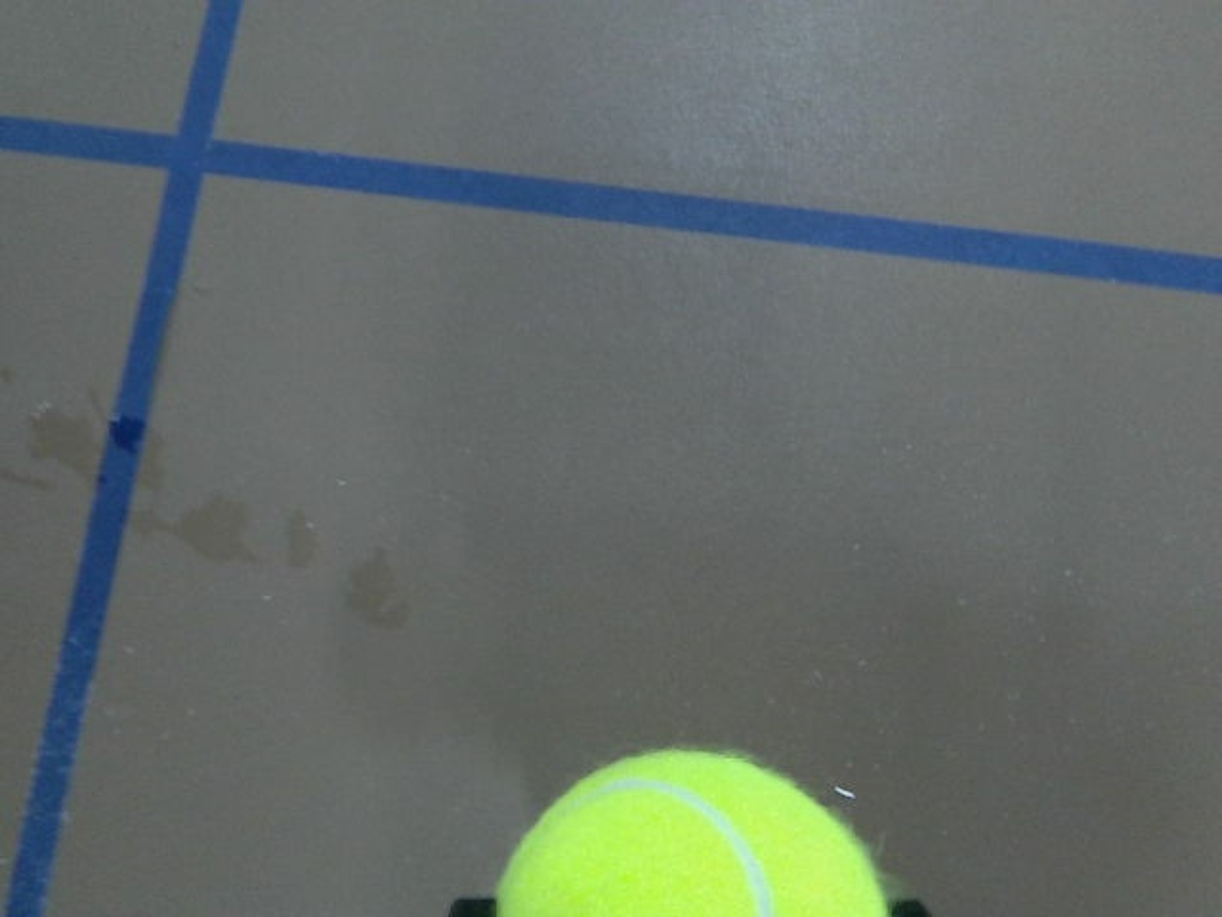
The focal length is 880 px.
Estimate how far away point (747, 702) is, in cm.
23.5
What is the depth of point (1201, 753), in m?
0.225
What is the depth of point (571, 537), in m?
0.245
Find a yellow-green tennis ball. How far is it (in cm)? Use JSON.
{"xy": [669, 831], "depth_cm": 12.9}
